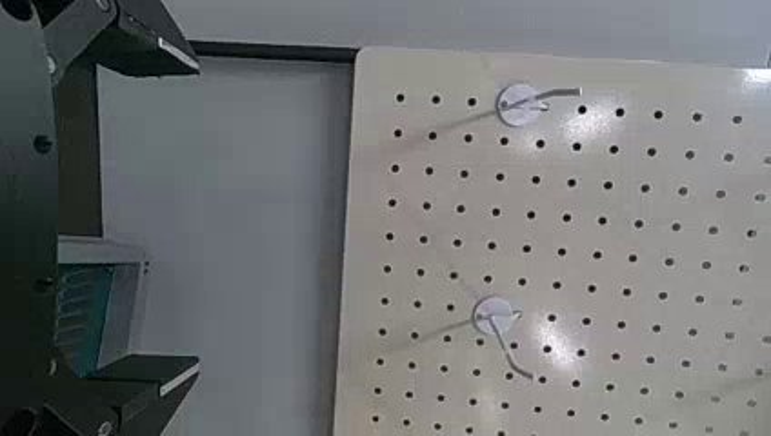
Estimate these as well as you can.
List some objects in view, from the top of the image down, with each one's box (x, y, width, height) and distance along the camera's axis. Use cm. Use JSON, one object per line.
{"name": "beige pegboard", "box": [335, 49, 436, 387], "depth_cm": 33.0}
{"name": "white metal hook", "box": [496, 84, 86, 43], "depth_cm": 31.3}
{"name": "white metal hook", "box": [473, 296, 62, 84], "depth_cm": 34.0}

